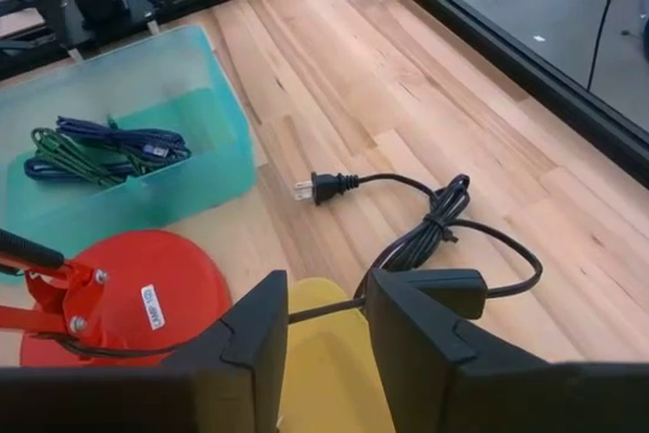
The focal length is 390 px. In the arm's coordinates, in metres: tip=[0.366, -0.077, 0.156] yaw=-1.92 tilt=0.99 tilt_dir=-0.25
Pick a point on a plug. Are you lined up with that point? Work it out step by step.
Plug: pixel (326, 185)
Spot straight below the gripper: (347, 399)
Offset right in the image: about -0.005 m
Offset up in the image: about 0.156 m
Image right, in the arm's axes = (cos(yaw), sin(yaw)) = (cos(-1.92), sin(-1.92)) = (-0.342, -0.940)
Image up, in the arm's axes = (-sin(yaw), cos(yaw)) = (0.940, -0.342)
Move = offset right * image right + offset up * image up = -0.005 * (-0.342, -0.940) + 0.156 * (0.940, -0.342) = (0.148, -0.049) m
Target = tip + move = (0.366, -0.077) + (0.148, -0.049) = (0.514, -0.126) m
Length of the move = sqrt(0.148^2 + (-0.049)^2) = 0.156 m
Lined up (within 0.02 m)? 0.156 >= 0.02, so no
